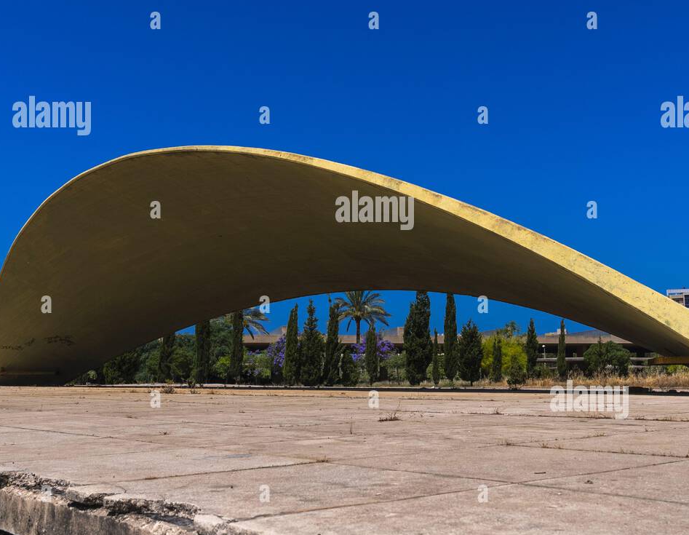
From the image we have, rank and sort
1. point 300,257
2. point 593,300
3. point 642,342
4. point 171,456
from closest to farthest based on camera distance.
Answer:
point 171,456
point 593,300
point 642,342
point 300,257

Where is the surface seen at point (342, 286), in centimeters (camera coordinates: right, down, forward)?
(-7, 69, 2851)

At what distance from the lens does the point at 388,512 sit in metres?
2.85

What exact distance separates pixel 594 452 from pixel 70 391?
19.0 meters

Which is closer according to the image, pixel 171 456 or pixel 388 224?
pixel 171 456

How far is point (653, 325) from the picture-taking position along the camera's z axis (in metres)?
13.7

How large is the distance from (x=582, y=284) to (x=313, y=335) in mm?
28681

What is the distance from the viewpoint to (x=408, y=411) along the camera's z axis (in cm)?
1028

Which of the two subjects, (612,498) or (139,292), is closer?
(612,498)

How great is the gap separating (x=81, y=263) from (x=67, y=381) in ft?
28.3

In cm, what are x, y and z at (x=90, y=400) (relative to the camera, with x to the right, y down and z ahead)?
(-481, 252, 1498)

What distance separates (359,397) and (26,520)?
12.3m

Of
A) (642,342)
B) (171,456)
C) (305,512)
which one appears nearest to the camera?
(305,512)

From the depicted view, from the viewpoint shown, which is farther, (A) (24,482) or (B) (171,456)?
(B) (171,456)

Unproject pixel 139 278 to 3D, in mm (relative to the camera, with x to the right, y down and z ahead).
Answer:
(-6515, 339, 24951)

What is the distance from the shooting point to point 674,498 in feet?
10.2

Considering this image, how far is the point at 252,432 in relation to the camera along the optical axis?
6922 millimetres

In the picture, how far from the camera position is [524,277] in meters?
18.2

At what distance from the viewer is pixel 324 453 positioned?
4971 millimetres

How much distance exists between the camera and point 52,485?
146 inches

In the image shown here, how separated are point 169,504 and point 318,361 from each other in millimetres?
38518

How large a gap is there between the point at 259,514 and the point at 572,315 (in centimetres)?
1938

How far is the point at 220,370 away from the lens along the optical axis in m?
54.5
